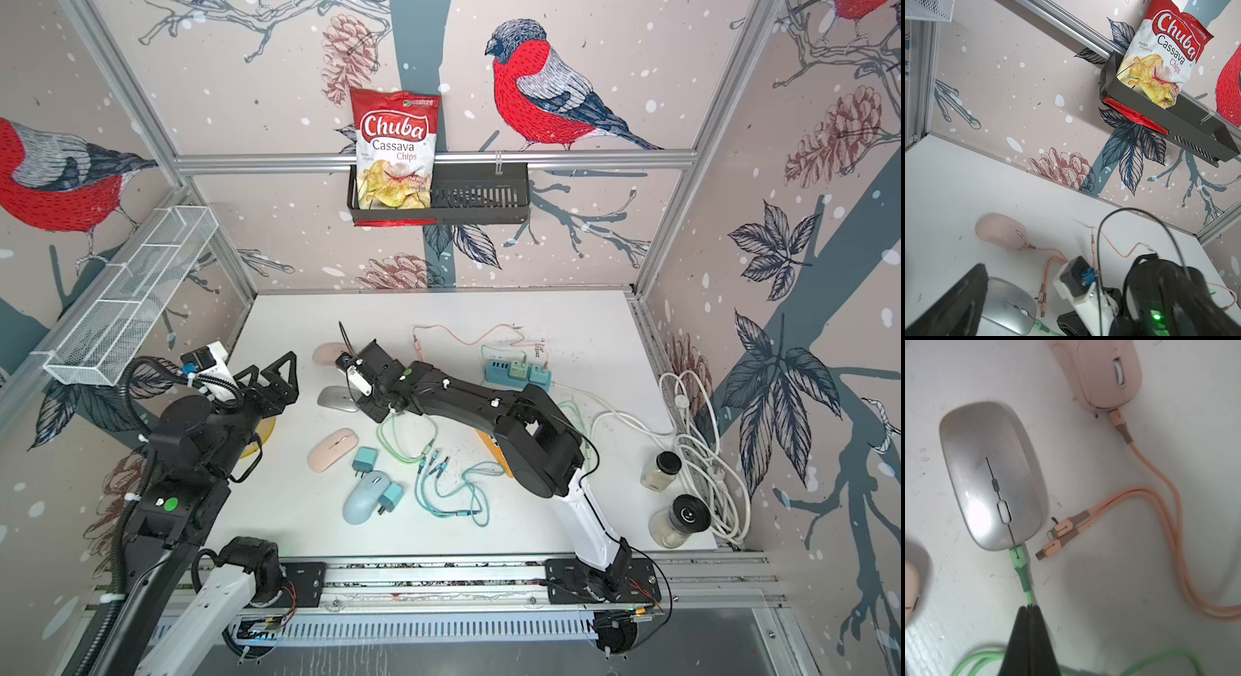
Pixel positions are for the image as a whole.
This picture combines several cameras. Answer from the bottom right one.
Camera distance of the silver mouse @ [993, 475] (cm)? 13.4 cm
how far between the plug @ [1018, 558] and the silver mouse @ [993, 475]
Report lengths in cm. 6.2 cm
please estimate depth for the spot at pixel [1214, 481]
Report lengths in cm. 22.5 cm
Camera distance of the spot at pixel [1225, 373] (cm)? 25.2 cm
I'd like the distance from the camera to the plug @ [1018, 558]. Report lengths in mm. 147 mm
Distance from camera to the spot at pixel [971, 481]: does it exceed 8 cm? Yes
